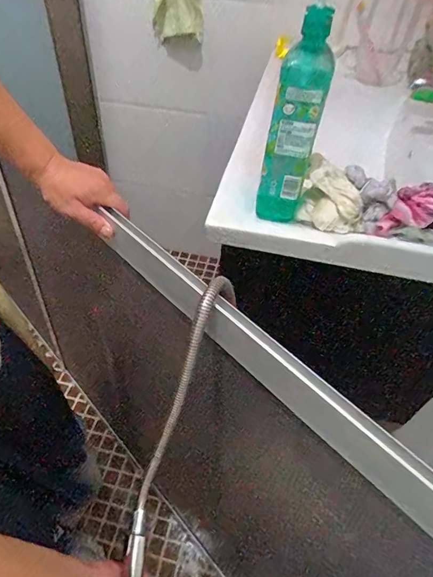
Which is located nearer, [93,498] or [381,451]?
[381,451]

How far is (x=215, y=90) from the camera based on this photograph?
51.32 inches

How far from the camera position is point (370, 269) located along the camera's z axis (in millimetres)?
558

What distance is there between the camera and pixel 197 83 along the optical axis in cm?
129.7

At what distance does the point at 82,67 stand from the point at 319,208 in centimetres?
104.6

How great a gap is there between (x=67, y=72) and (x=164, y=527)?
4.449ft

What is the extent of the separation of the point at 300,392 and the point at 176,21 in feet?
3.817

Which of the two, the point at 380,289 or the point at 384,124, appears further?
the point at 384,124

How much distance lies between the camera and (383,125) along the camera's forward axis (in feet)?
3.208

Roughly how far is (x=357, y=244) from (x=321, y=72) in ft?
0.706

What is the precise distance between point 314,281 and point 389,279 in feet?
0.330

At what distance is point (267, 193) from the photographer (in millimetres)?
570

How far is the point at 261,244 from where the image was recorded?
0.562 metres

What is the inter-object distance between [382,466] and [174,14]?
4.052ft

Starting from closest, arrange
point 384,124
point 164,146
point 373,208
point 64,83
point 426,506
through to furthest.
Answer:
point 426,506
point 373,208
point 384,124
point 64,83
point 164,146

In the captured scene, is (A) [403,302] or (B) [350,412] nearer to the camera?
(B) [350,412]

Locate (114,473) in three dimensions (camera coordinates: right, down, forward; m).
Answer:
(-0.287, 0.517, 1.047)

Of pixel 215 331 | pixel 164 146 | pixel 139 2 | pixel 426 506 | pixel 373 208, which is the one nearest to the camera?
pixel 426 506

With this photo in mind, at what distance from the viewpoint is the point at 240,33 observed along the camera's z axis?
1.127 m

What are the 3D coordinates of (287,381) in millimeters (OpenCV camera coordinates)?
(64, 85, 352)

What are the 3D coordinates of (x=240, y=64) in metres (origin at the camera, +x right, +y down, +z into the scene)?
(0.068, -0.655, 1.190)

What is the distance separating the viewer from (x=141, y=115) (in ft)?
4.473

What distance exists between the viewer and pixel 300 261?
0.574 m
